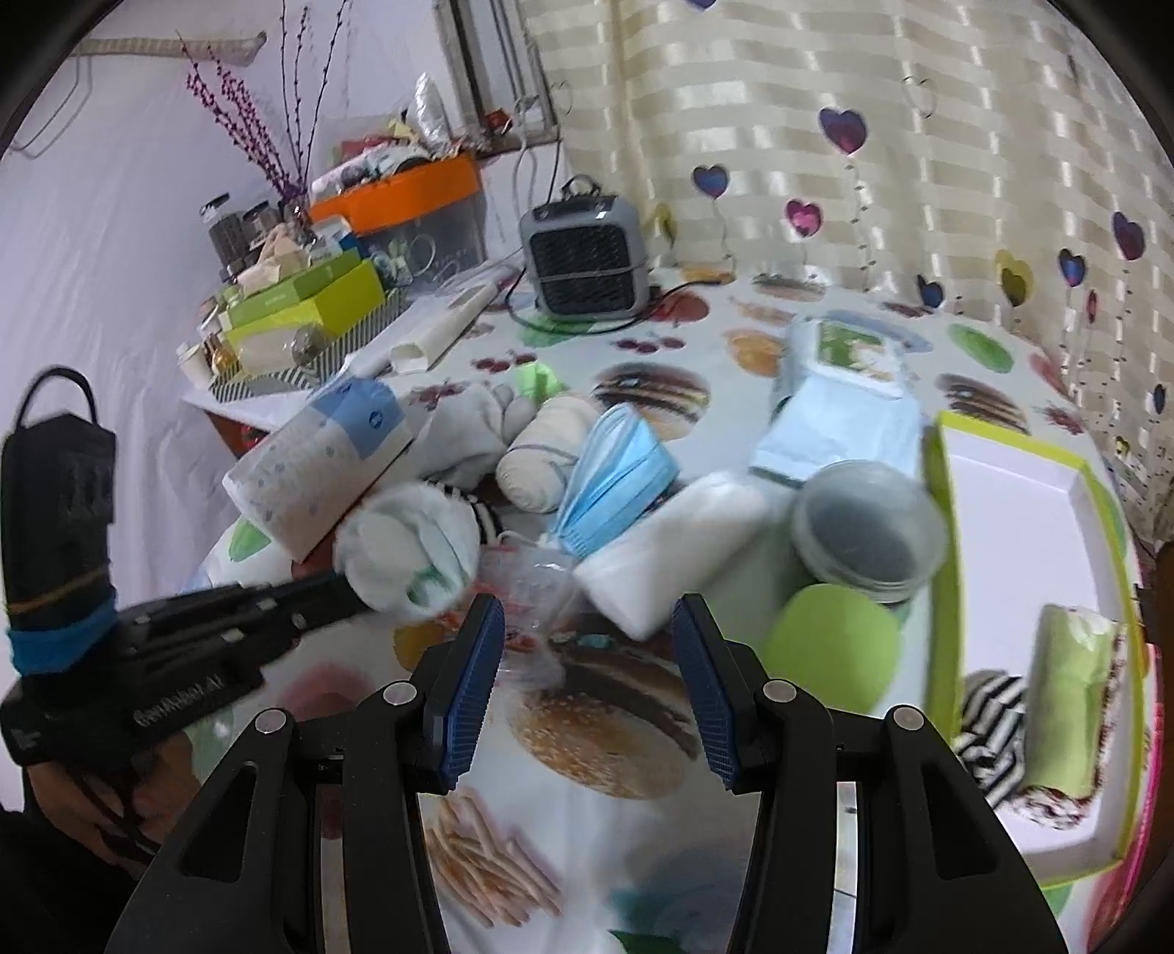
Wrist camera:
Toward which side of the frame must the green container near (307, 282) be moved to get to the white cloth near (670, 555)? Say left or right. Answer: Right
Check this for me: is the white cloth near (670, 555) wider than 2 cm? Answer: Yep
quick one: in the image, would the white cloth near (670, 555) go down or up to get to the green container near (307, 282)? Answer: Up
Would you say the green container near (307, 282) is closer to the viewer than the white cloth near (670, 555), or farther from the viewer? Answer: Farther
